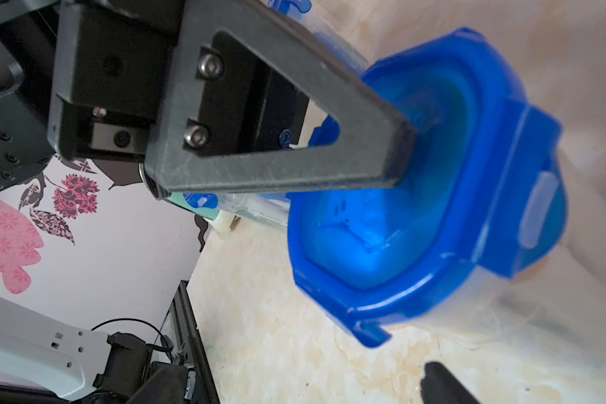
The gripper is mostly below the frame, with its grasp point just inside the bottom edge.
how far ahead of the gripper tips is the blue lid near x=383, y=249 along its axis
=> about 1.3 centimeters
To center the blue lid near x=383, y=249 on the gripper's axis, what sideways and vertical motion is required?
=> 2.2 centimeters to the right and 3.5 centimeters up
